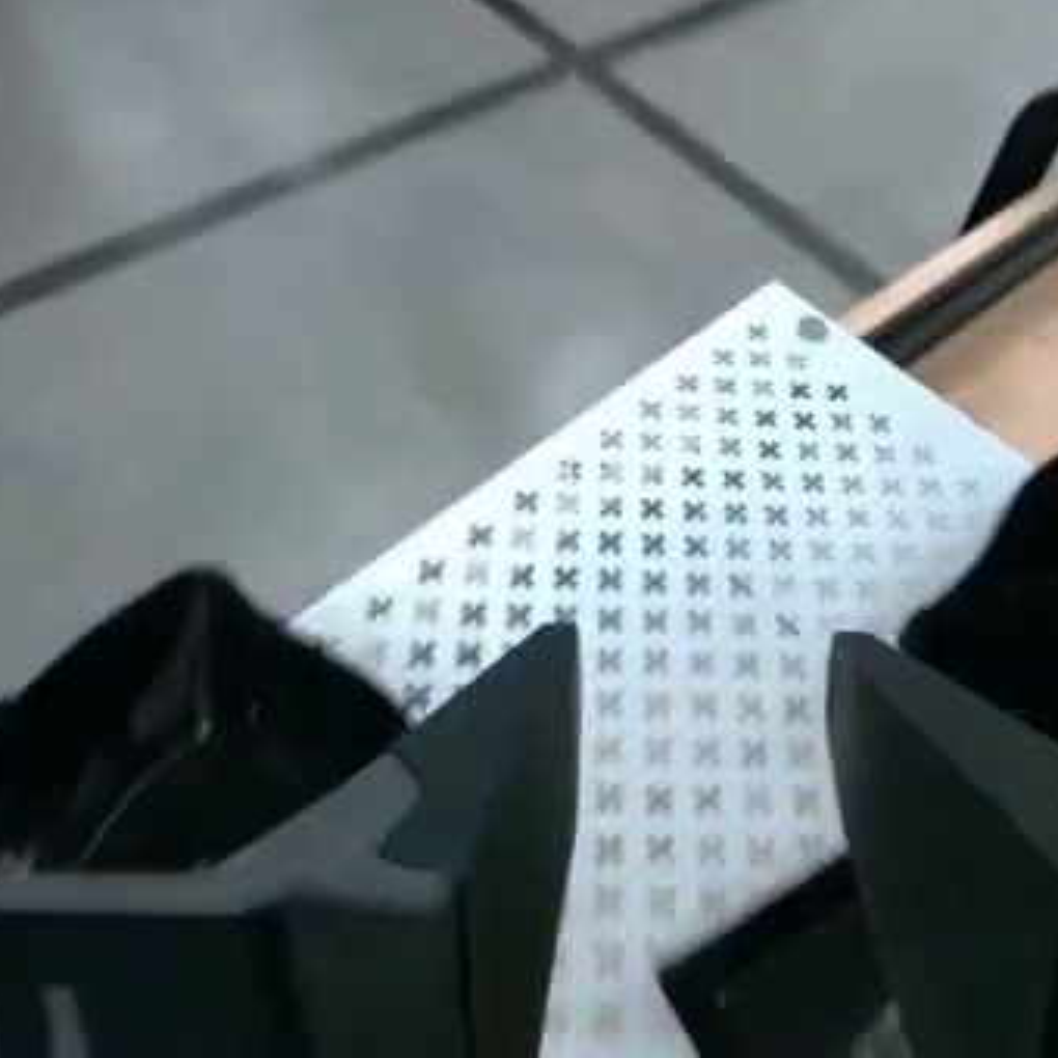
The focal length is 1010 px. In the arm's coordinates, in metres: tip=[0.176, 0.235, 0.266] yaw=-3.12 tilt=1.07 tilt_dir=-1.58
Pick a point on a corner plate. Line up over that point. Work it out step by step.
Corner plate: at (144, 729)
Going straight down, the gripper lands at: (648, 1009)
Offset right in the picture ≈ -0.098 m
Offset up in the picture ≈ 0.035 m
Picture right, in the arm's axes = (cos(yaw), sin(yaw)) = (cos(-3.12), sin(-3.12)) = (-1.000, -0.022)
Picture up, in the arm's axes = (-sin(yaw), cos(yaw)) = (0.022, -1.000)
Move = offset right × picture right + offset up × picture up = -0.098 × (-1.000, -0.022) + 0.035 × (0.022, -1.000) = (0.099, -0.033) m
New position = tip + move = (0.176, 0.235) + (0.099, -0.033) = (0.275, 0.202) m
Distance to move = √(0.099² + (-0.033)²) = 0.104 m
Lined up before moving (within 0.02 m)? 0.104 ≥ 0.02, so no
